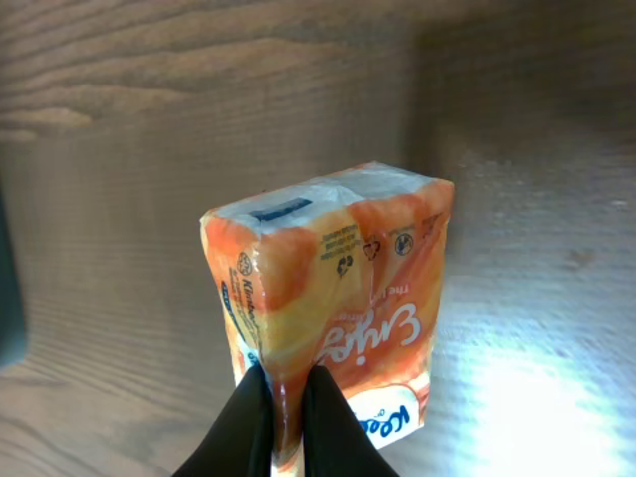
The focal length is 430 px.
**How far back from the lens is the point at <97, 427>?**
11.9 inches

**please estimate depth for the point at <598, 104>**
5.6 inches

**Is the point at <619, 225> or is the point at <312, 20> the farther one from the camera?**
the point at <312, 20>

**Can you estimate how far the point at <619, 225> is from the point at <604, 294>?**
0.9 inches

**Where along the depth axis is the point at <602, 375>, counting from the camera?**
6.1 inches

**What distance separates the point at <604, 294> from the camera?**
5.9 inches

